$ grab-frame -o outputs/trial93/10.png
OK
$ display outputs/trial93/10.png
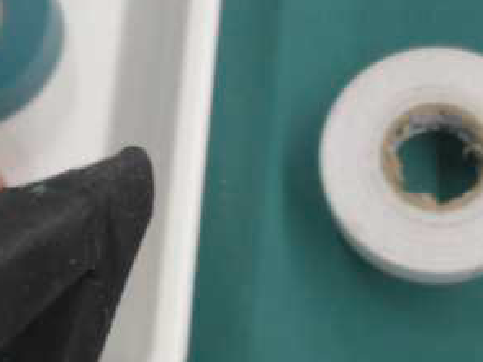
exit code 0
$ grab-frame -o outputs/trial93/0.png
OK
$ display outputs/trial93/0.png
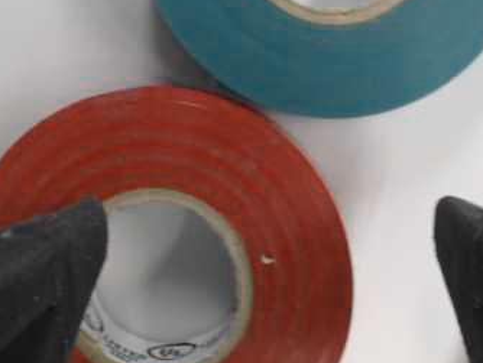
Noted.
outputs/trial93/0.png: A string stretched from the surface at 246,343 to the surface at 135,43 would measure 6cm.
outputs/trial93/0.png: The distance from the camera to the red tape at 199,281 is 19cm.
